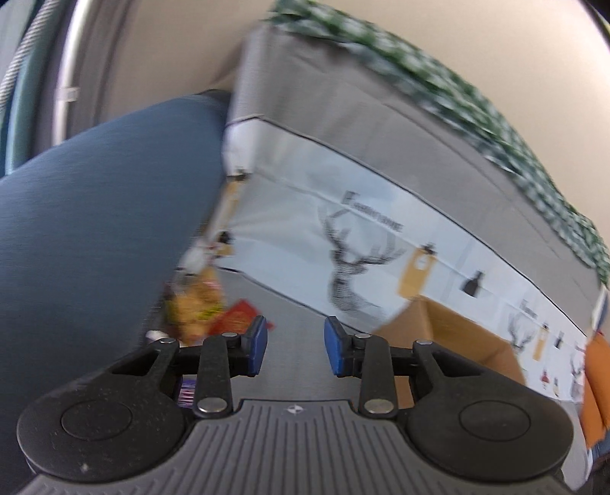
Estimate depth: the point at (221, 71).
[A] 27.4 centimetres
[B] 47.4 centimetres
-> [B]
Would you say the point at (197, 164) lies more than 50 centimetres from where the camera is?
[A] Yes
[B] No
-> [B]
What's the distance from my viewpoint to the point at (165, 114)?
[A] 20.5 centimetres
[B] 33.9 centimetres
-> [B]
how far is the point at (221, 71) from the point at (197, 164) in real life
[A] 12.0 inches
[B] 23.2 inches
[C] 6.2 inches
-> [A]
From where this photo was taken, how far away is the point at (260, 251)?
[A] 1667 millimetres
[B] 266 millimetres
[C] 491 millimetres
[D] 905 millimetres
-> [C]
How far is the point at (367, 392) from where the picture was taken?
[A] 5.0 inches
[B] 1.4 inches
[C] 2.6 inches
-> [C]
